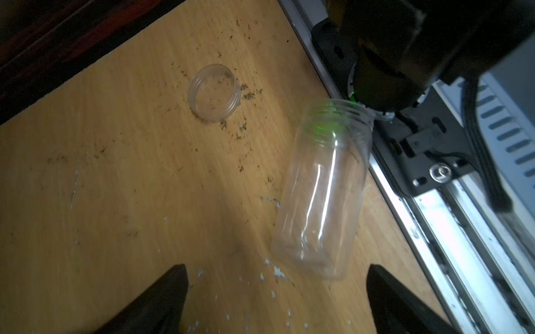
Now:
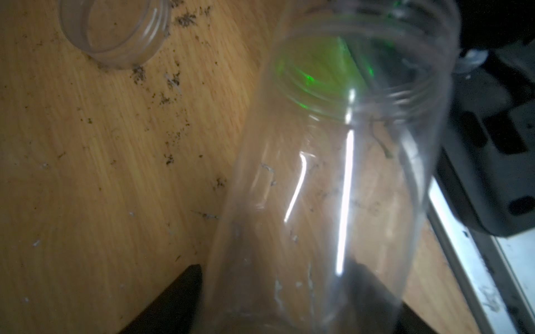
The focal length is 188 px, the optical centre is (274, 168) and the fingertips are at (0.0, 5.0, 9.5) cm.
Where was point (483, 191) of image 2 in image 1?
[402, 176]
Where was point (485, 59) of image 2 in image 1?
[396, 114]
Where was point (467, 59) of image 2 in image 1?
[386, 116]
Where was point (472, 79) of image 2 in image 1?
[393, 123]
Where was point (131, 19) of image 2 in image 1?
[219, 97]
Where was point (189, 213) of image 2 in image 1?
[253, 197]
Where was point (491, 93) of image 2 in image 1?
[402, 129]
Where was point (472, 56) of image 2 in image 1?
[388, 114]
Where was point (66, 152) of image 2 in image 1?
[183, 167]
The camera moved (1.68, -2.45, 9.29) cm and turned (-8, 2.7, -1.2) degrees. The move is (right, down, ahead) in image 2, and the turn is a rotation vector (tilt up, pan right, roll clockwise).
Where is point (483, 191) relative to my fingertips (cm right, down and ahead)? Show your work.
Match in image 1: (402, 176)
Lens distortion: small
Corrected for the turn = (402, 176) rotated by (8, -2.7, 1.2) degrees = (390, 152)
Shift in x = 390 − 483 = -93 px
Pixels from centre = 390 − 274 = 116 px
Depth = (focal length × move right − pixels from centre × move ahead) / shift = (188 × 1.68 − 116 × 9.29) / (-93) = (315.84 − 1077.64) / (-93) = -761.8 / (-93) = 8.2 cm
Right of the camera = (x − centre x) × depth / focal length = (483 − 274) × 8.2 / 188 = 9.1 cm
Down from the camera = (y − centre y) × depth / focal length = (191 − 168) × 8.2 / 188 = 1.0 cm
Offset = (right, down, depth) − fingertips = (9.1, 1.0, 8.2) − (0.0, 5.0, 9.5) = (9.1, -4.0, -1.3) cm
Between the fingers? no
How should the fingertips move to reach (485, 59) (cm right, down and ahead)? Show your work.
Match in image 1: (396, 114)
Lens distortion: small
Corrected for the turn = (396, 114) rotated by (8, -2.7, 1.2) degrees = (391, 89)
Shift in x = 391 − 485 = -94 px
Pixels from centre = 391 − 274 = 117 px
Depth = (focal length × move right − pixels from centre × move ahead) / shift = (188 × 1.68 − 117 × 9.29) / (-94) = (315.84 − 1086.93) / (-94) = -771.09 / (-94) = 8.2 cm
Right of the camera ≈ 9.3 cm
Down from the camera ≈ -4.6 cm
Offset = (right, down, depth) − fingertips = (9.3, -4.6, 8.2) − (0.0, 5.0, 9.5) = (9.3, -9.6, -1.3) cm
Between the fingers? no
